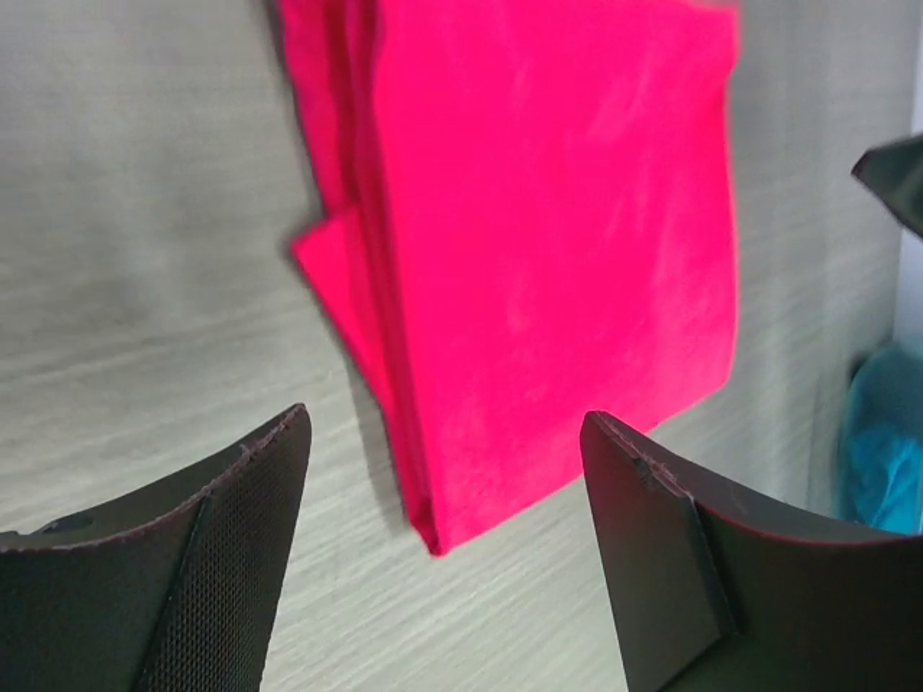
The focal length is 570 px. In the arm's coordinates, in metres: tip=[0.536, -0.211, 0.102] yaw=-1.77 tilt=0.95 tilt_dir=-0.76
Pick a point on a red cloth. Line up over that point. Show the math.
Red cloth: pixel (521, 263)
Spot straight below the gripper: (319, 375)
Error right in the picture ~ 0.077 m
Error up in the picture ~ 0.043 m
Picture right, in the arm's axes = (cos(yaw), sin(yaw)) = (cos(-1.77), sin(-1.77)) = (-0.198, -0.980)
Picture up, in the arm's axes = (-sin(yaw), cos(yaw)) = (0.980, -0.198)
Move = error right * picture right + error up * picture up = 0.077 * (-0.198, -0.980) + 0.043 * (0.980, -0.198) = (0.027, -0.084) m
New position = tip + move = (0.536, -0.211) + (0.027, -0.084) = (0.563, -0.295) m
Distance to move = sqrt(0.027**2 + (-0.084)**2) = 0.088 m
Lined up to begin with (within 0.02 m)? 0.088 >= 0.02, so no
